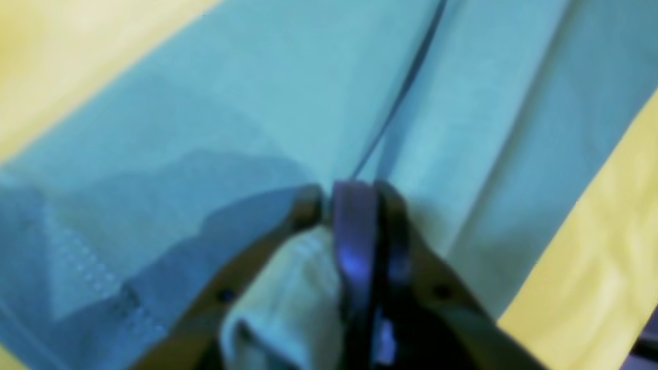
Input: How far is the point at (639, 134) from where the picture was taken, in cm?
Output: Estimated at 25.4 cm.
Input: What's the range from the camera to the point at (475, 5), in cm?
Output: Around 19.4 cm.
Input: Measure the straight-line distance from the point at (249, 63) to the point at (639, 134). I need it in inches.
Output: ~7.8 in
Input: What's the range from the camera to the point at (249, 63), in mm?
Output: Roughly 155 mm from the viewpoint.
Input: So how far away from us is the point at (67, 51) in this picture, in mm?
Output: Looks like 134 mm.
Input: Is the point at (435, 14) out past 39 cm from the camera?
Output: no
